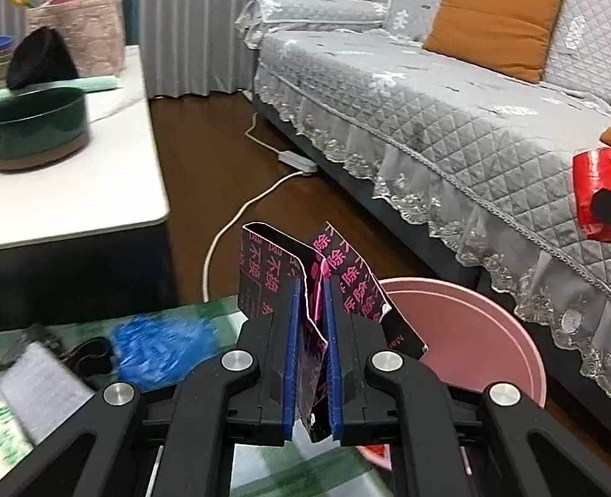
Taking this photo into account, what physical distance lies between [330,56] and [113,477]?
1.134m

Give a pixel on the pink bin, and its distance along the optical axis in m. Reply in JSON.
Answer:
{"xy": [493, 333], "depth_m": 0.413}

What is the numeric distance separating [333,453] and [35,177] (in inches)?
14.48

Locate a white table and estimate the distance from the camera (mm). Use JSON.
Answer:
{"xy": [65, 184], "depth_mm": 309}

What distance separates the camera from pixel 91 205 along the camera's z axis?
0.286m

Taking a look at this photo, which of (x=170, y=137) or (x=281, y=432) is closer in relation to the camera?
(x=281, y=432)

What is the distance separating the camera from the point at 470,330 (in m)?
0.440

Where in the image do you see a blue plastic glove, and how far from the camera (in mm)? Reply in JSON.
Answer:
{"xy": [162, 349], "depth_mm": 263}

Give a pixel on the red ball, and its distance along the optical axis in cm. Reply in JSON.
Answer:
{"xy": [599, 171], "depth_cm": 17.9}

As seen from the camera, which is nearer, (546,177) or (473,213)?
(546,177)

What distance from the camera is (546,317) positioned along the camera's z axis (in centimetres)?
54.4

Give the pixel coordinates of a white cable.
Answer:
(224, 229)

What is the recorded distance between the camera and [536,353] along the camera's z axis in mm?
350

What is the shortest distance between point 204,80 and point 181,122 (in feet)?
1.593

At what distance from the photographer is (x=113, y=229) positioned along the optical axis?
26.9 centimetres

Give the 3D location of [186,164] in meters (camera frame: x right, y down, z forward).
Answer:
(-0.424, -0.289, 1.289)

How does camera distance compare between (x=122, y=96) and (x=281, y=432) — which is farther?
(x=122, y=96)

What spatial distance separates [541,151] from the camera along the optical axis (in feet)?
1.634

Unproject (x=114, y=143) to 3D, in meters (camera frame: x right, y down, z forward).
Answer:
(-0.225, -0.116, 0.394)

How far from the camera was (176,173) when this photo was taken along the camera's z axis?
1.234 m

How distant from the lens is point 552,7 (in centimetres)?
85.8

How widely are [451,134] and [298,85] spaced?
69.9cm
